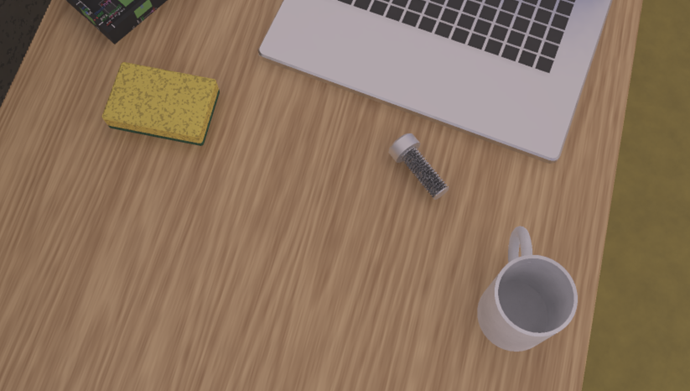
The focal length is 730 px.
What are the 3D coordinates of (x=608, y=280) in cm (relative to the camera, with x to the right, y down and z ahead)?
(57.4, 18.5, 158.1)

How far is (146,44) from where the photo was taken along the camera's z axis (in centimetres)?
80.3

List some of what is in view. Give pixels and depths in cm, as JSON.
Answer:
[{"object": "mug", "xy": [526, 299], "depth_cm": 69.9}, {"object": "bolt", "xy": [417, 164], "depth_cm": 72.5}, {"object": "sponge", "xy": [161, 103], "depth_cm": 75.0}]

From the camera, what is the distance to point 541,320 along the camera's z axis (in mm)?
692

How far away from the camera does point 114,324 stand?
699 millimetres

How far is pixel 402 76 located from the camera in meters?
0.77

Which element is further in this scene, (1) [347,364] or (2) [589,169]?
(2) [589,169]

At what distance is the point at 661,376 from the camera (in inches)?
59.53

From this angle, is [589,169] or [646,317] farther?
[646,317]

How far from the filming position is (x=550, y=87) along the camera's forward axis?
0.77 meters

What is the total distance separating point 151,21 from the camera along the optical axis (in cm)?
81.3

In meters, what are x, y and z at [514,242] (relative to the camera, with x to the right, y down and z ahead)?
(0.158, 0.044, 0.679)

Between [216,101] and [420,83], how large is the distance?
0.715ft

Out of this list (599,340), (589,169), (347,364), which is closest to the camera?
(347,364)

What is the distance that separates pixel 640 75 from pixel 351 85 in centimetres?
121.9

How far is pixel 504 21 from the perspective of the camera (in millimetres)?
792

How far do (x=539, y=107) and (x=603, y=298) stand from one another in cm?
93.9

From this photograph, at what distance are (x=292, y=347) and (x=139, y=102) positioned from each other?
29.6cm
